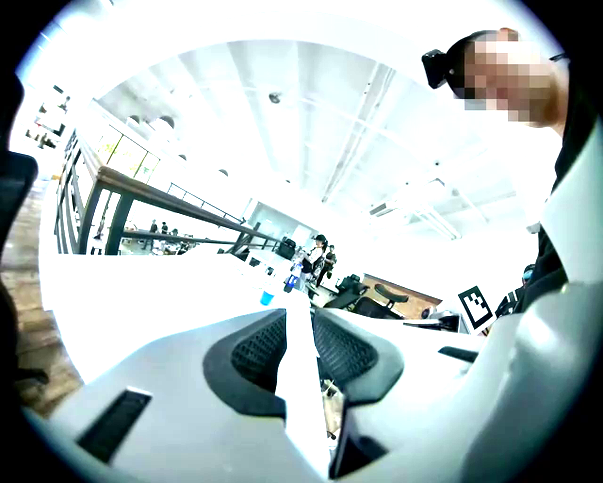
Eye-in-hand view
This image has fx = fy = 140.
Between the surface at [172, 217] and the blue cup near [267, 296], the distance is 7.10 meters.
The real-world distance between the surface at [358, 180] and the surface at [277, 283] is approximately 3.94 meters.
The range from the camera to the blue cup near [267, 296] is 0.69 meters.
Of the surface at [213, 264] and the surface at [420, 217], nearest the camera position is the surface at [213, 264].
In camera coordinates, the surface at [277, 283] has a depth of 0.98 meters.
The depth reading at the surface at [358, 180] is 3.83 meters.
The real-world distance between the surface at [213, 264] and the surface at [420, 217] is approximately 3.57 meters.
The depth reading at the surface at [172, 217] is 5.01 meters.
